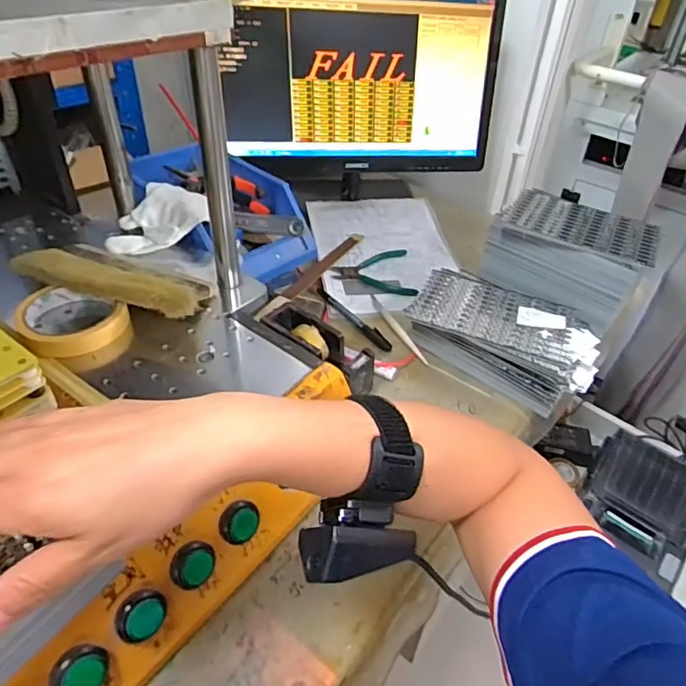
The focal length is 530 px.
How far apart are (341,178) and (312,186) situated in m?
0.06

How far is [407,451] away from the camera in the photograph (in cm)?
31.2

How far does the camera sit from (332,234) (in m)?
0.84

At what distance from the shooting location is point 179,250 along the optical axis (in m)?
0.67

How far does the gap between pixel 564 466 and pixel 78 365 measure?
0.66 meters

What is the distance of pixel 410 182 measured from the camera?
1.05 metres

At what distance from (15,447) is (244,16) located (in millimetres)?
684

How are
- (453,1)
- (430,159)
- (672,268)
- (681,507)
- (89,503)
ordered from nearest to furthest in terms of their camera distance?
(89,503), (681,507), (453,1), (430,159), (672,268)

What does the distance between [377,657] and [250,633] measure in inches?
4.00

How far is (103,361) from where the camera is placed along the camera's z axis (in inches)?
20.85

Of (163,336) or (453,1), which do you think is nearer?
(163,336)

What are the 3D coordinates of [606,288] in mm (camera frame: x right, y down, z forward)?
(327, -67, 627)

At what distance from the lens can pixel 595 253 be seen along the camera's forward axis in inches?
24.40

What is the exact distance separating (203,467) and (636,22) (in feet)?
6.66

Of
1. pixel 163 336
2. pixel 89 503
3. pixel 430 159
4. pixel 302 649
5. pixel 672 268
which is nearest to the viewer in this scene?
pixel 89 503

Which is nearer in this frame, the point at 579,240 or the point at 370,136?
the point at 579,240

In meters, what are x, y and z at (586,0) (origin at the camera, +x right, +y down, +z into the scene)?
(0.429, -0.603, 0.864)

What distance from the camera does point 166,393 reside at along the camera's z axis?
0.49 metres

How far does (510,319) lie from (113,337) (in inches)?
17.26

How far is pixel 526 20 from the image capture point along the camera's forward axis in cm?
80.6

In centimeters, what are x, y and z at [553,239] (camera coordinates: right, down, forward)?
(26.7, -13.1, 64.3)

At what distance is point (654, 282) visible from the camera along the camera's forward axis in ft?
3.48
